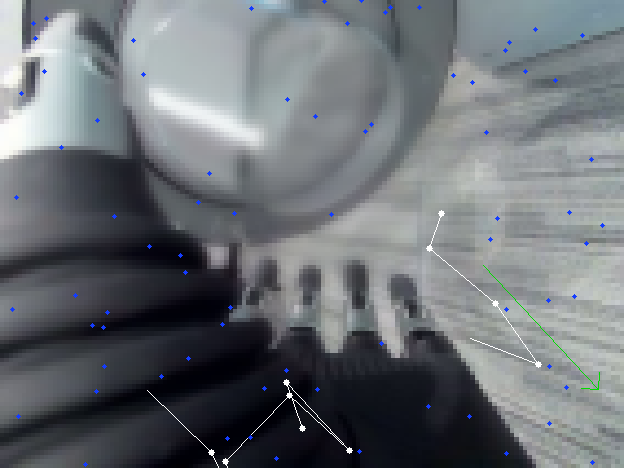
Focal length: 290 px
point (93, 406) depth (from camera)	4 centimeters
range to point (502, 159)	52 centimeters
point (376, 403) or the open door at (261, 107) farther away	the open door at (261, 107)
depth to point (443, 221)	60 centimeters
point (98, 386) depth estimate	4 centimeters
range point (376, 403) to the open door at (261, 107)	18 centimeters
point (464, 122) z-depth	58 centimeters
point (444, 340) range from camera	11 centimeters
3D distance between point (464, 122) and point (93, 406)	68 centimeters
